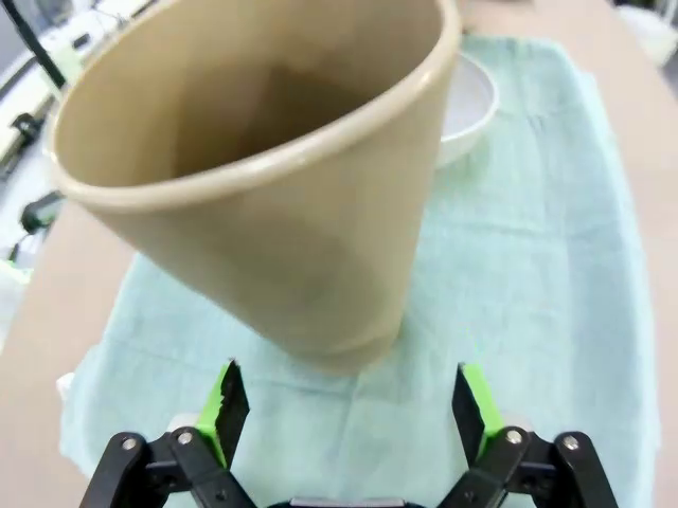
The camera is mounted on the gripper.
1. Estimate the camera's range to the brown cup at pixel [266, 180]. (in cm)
5.2 cm.
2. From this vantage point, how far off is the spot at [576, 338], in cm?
17.6 cm.
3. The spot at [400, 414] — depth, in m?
0.175 m.
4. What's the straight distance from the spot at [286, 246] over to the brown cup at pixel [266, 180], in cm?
1.8 cm.
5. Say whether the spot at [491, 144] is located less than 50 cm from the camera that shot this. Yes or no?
Yes.
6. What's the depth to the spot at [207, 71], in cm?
10.1 cm.
